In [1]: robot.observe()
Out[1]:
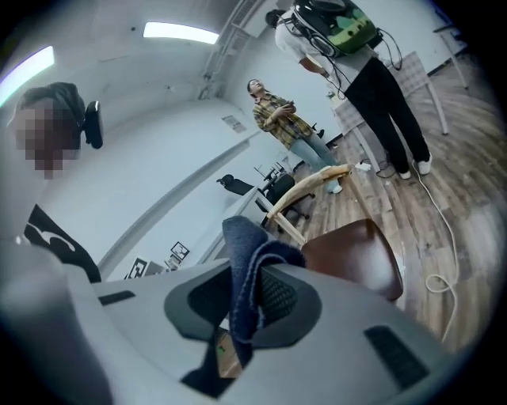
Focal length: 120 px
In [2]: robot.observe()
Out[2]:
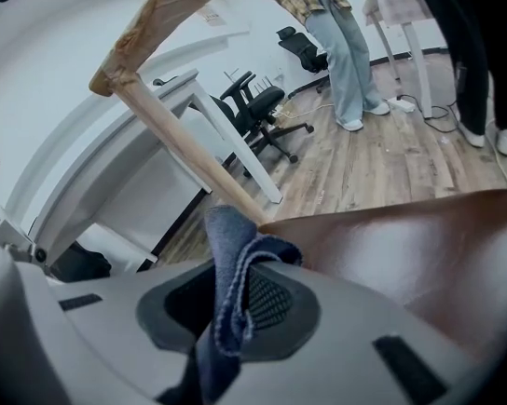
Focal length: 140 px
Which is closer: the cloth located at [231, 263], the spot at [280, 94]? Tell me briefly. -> It's the cloth located at [231, 263].
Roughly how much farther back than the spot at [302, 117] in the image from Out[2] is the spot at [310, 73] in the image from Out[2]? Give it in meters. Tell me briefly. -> I'd say 0.48 m.
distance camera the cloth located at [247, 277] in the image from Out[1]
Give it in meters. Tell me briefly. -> That's 0.08 m.
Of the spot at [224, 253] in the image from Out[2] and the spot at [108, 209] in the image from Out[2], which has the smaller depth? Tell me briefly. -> The spot at [224, 253] in the image from Out[2] is closer.
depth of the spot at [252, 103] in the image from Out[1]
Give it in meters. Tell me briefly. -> 2.63 m from the camera.
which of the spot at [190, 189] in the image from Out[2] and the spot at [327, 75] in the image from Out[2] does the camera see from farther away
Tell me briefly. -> It's the spot at [327, 75] in the image from Out[2].
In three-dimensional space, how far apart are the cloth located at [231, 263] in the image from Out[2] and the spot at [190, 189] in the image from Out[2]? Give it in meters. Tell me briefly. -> 1.47 m or so.
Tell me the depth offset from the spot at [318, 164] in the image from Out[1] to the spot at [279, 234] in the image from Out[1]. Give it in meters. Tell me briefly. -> It's 0.46 m deeper.
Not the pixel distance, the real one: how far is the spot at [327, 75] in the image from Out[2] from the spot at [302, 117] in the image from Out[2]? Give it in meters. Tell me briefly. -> Somewhere around 1.52 m.
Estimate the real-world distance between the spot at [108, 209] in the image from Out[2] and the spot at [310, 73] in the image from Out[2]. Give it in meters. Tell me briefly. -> My estimate is 3.47 m.
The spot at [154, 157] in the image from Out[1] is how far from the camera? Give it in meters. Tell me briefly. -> That's 1.41 m.
